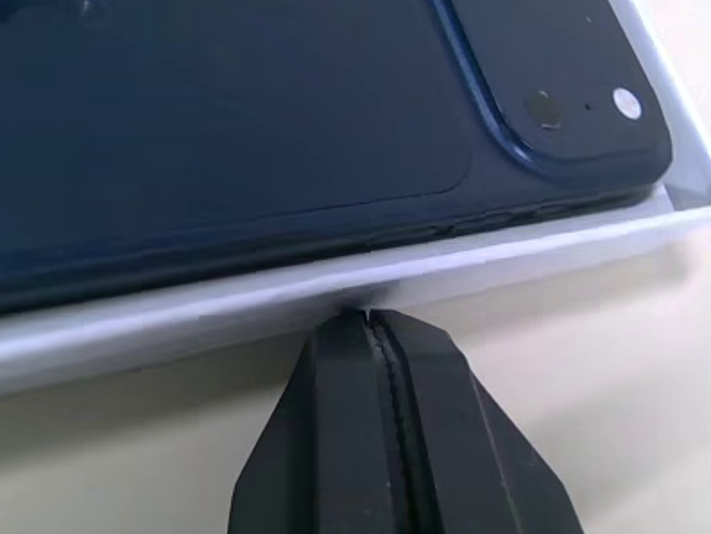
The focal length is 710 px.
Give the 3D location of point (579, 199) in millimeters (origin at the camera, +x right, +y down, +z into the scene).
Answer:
(34, -10, 112)

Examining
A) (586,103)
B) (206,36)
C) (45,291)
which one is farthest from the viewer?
(586,103)

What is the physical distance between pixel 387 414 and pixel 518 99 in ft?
0.197

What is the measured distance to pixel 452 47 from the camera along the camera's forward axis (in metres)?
0.110

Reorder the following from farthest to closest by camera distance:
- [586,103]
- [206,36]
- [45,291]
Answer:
1. [586,103]
2. [206,36]
3. [45,291]

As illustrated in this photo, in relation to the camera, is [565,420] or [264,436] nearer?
[264,436]

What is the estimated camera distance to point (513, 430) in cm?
7.2

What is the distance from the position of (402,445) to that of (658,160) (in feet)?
0.262

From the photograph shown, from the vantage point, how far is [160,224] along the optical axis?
3.00 inches

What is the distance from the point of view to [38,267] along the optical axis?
0.069 metres

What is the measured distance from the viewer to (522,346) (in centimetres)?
12.2

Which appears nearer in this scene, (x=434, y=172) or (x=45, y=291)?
(x=45, y=291)

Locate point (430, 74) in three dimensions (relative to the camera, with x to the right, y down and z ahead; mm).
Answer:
(11, -28, 106)

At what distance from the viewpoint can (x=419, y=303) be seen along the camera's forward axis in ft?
0.369

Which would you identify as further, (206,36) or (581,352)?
(581,352)

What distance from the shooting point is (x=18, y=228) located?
7.0 cm

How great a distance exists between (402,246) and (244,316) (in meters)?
0.024

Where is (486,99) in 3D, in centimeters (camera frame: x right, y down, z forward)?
(2.0, -2.5, 10.9)

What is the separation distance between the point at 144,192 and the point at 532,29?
0.244 feet

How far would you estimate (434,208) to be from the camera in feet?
0.313

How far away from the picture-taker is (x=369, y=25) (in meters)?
0.105

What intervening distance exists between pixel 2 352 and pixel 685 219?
113 mm
